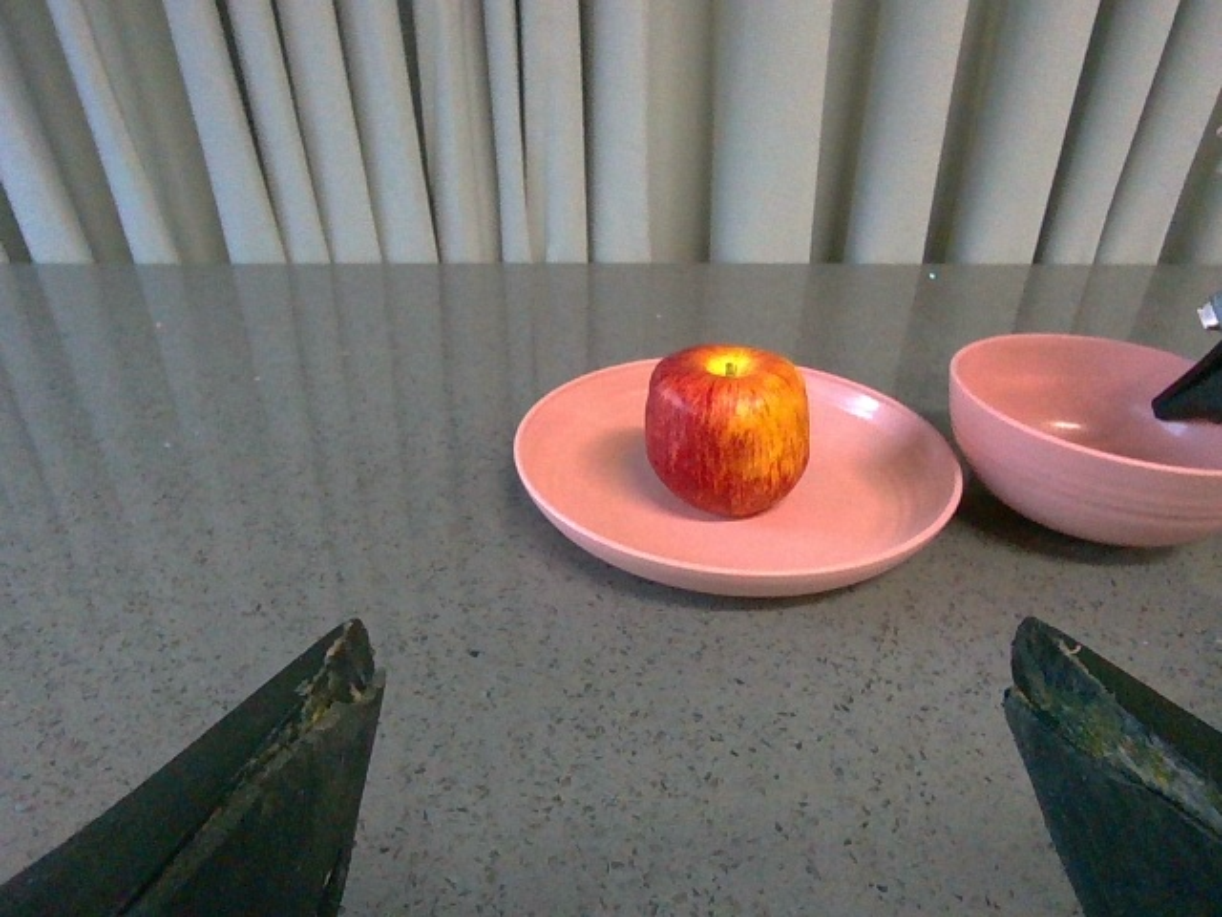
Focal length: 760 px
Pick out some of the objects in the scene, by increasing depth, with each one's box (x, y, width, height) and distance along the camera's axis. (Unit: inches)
1. red apple: [645, 344, 165, 174], 11.7 in
2. pink plate: [514, 359, 448, 237], 13.9 in
3. pink bowl: [949, 334, 273, 212], 15.1 in
4. white curtain: [0, 0, 1222, 264], 26.3 in

